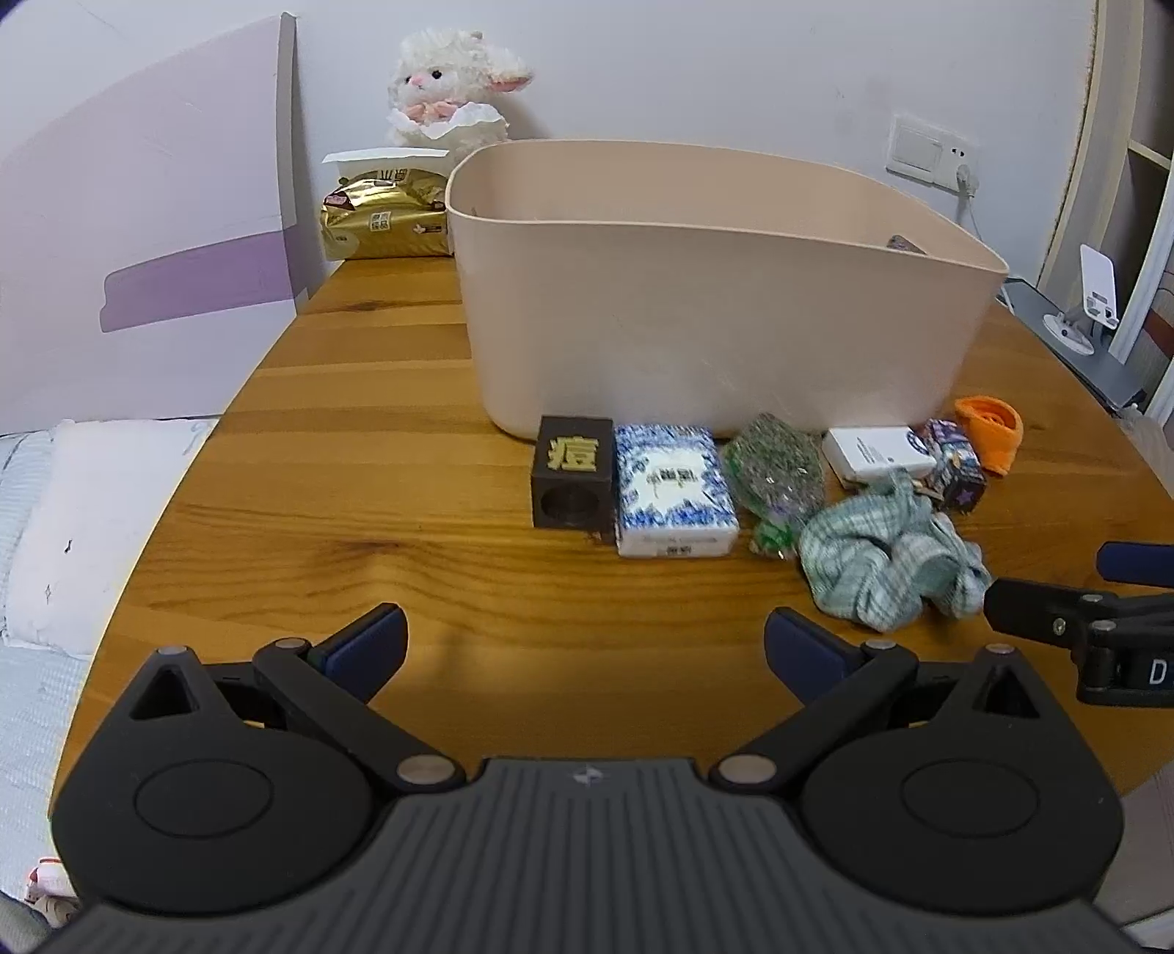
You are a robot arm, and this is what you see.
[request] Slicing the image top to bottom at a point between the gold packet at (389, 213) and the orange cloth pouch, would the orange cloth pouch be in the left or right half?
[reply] Right.
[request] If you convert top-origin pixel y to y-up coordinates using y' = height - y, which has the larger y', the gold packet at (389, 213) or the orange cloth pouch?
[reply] The gold packet.
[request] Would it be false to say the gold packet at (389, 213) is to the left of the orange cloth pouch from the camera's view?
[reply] No.
